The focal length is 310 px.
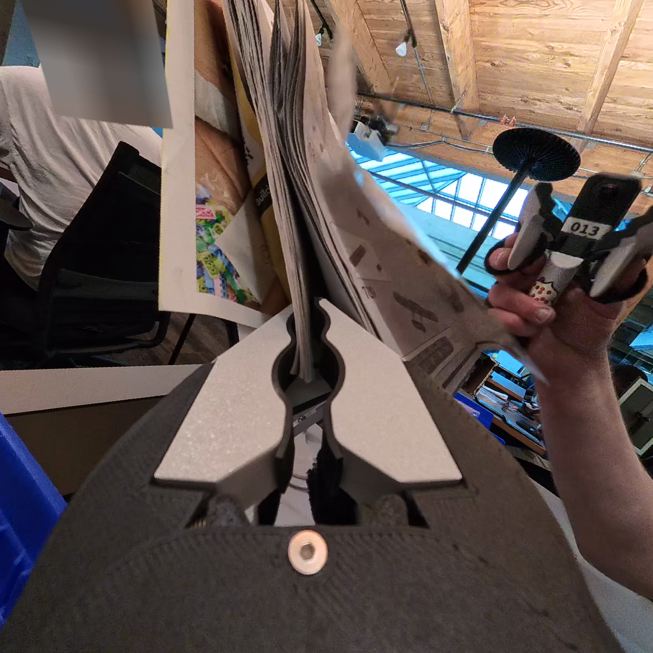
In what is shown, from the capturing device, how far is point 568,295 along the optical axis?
0.316 metres

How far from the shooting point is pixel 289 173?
0.121 m

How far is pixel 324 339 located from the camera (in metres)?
0.104

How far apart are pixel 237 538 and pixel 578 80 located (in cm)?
447.8

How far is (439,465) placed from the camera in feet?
0.219

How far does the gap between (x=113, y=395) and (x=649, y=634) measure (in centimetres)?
78.2

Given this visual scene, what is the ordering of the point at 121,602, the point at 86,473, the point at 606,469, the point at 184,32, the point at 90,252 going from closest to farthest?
1. the point at 121,602
2. the point at 184,32
3. the point at 86,473
4. the point at 606,469
5. the point at 90,252

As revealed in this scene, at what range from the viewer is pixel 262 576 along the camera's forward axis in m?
0.045

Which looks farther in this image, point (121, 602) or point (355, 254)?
point (355, 254)

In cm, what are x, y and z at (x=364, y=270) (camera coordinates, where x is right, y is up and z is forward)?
(1.9, 2.7, 15.8)

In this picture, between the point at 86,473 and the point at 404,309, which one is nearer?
the point at 404,309

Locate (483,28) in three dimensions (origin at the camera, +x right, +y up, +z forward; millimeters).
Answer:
(1449, 2751, 3061)

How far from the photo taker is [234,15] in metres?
0.123

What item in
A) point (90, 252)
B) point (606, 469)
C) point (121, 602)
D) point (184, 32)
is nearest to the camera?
point (121, 602)

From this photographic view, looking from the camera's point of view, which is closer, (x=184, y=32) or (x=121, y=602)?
(x=121, y=602)

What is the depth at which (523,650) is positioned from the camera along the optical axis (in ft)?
0.132

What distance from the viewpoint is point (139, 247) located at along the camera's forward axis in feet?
3.088

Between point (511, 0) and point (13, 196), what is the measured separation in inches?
148.73

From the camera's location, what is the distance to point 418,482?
6.3 centimetres

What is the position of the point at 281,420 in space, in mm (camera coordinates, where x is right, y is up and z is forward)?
(-11, -23, 75)

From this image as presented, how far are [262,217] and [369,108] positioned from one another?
6.084m

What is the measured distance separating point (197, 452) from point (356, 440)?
0.115 feet

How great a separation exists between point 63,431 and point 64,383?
0.235 ft
